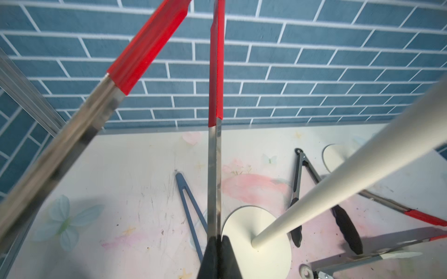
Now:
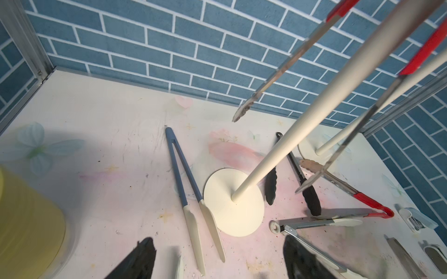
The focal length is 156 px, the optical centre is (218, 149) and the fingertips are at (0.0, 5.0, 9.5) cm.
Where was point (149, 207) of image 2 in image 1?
[167, 268]
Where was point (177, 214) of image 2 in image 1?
[196, 273]
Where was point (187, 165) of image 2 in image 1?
[200, 213]
